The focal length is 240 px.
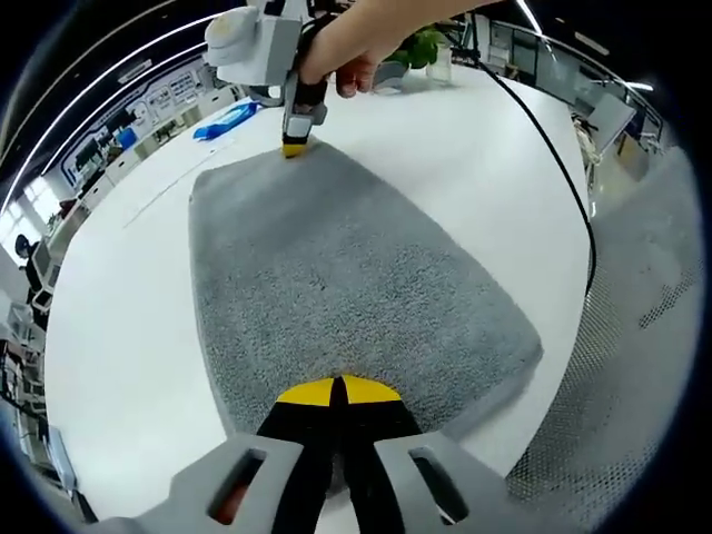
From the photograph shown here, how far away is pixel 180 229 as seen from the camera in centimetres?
23.9

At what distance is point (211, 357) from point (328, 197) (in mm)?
176

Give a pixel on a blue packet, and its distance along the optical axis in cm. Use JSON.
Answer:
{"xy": [227, 120], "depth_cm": 45.3}

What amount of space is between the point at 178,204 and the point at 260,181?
15.8cm

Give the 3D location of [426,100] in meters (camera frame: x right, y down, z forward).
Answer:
(0.174, -0.372, 0.396)

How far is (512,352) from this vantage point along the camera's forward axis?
0.399 feet

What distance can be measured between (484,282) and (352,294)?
0.100 metres

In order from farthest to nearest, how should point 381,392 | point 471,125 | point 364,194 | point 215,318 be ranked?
point 471,125 > point 364,194 > point 215,318 > point 381,392

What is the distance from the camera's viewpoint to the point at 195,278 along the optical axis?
7.12 inches

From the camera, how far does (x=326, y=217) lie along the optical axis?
0.684 ft

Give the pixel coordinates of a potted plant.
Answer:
[417, 48]

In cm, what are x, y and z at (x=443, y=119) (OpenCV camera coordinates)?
(16.6, -26.1, 32.2)

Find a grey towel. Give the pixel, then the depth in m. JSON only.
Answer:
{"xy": [345, 267], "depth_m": 0.175}

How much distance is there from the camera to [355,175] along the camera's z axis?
0.789 ft

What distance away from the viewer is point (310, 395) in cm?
9.3

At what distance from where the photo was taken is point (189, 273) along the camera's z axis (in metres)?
0.193

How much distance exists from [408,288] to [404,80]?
0.746 meters

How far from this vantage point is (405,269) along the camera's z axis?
0.559 feet

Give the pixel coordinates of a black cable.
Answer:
(556, 155)

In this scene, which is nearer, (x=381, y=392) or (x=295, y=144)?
(x=381, y=392)

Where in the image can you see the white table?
(121, 333)

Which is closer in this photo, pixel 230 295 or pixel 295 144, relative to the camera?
pixel 230 295
